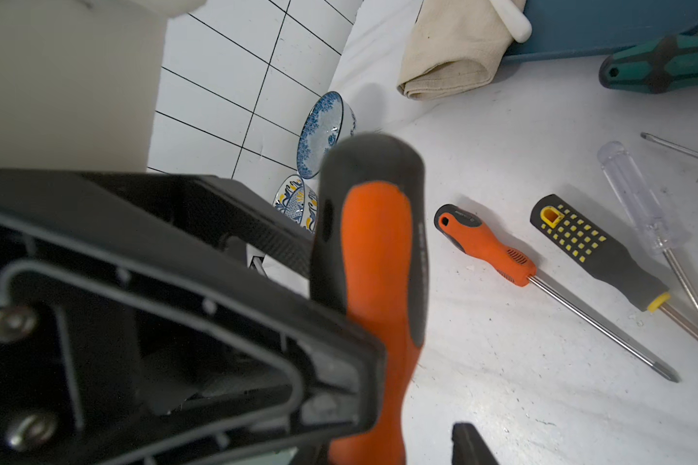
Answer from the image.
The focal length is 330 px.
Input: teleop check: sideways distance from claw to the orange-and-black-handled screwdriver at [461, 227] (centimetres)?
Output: It's 5.8 cm right.
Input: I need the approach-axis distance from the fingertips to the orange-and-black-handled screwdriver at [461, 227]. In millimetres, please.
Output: Approx. 200 mm.
